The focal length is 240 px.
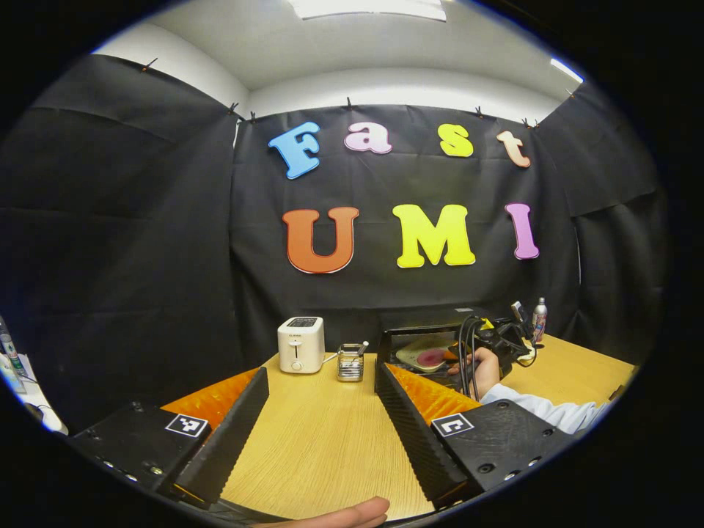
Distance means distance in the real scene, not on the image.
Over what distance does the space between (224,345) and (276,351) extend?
0.753 ft

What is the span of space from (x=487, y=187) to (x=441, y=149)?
0.291 metres

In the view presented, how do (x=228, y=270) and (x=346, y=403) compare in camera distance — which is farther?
(x=228, y=270)

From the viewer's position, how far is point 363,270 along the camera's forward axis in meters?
0.900

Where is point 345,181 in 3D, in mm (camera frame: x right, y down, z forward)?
(-20, -405, 959)

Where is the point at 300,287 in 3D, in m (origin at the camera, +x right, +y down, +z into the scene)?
(-0.204, 0.107, 0.907)

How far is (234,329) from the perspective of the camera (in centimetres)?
84.3

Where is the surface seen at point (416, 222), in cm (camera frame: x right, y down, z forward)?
(26.5, -19.0, 91.4)

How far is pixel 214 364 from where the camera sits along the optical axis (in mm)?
715

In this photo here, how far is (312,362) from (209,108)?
124.8cm

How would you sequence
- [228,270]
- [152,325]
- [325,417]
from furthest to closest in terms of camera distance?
[228,270], [152,325], [325,417]

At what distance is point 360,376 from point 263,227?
0.740 metres

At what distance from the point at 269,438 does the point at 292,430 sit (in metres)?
0.048

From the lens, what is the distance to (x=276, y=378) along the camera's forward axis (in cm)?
53.1

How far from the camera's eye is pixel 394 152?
3.118ft

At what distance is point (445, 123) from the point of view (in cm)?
93.1

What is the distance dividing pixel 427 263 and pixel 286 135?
3.159 feet

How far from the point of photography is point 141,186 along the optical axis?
0.480 m

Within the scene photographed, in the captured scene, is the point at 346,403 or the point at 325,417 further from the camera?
the point at 346,403

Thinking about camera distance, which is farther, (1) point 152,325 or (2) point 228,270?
(2) point 228,270

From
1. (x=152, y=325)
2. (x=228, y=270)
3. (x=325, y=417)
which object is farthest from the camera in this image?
(x=228, y=270)

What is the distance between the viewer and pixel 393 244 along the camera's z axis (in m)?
0.908

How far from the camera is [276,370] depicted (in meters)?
0.582
